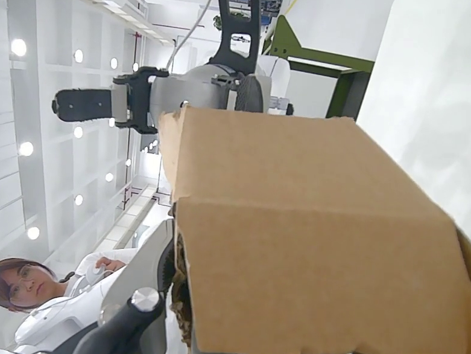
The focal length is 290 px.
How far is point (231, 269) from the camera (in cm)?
6.8
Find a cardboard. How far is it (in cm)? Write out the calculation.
Pixel: (314, 247)
Endpoints: (178, 231), (456, 237)
Size in the image = √((456 - 178)² + (237 - 231)²) = 278 px
Physical size ≈ 6.6 cm
Depth = focal length · physical size / size in the image = 290 · 6.6 / 278 = 6.9 cm
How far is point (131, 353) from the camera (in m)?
0.078
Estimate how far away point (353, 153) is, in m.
0.097
